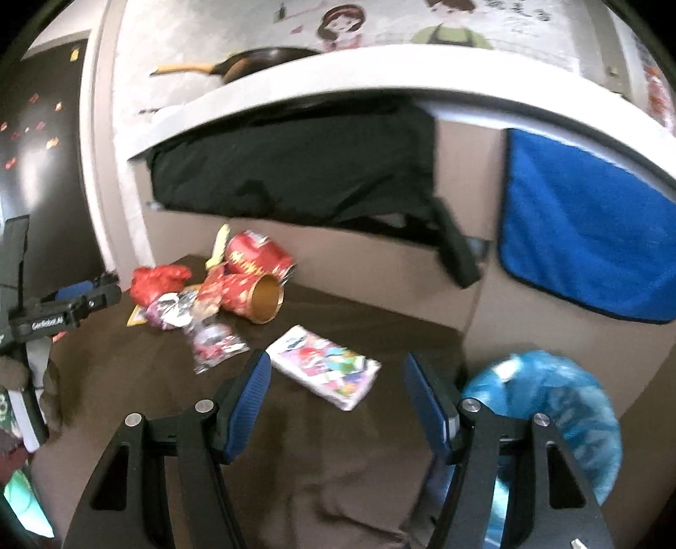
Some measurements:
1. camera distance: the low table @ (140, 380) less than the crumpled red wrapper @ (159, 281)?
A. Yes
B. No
A. Yes
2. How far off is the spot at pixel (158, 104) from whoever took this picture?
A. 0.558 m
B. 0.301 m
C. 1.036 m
A. 0.558 m
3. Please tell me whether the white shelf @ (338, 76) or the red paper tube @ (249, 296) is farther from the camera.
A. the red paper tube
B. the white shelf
A. the red paper tube
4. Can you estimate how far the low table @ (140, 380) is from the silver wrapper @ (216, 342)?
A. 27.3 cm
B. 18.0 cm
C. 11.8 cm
C. 11.8 cm
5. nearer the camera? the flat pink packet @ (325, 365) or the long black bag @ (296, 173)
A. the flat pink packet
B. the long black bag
A. the flat pink packet
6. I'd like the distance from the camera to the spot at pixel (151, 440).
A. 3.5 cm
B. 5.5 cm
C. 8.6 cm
B. 5.5 cm
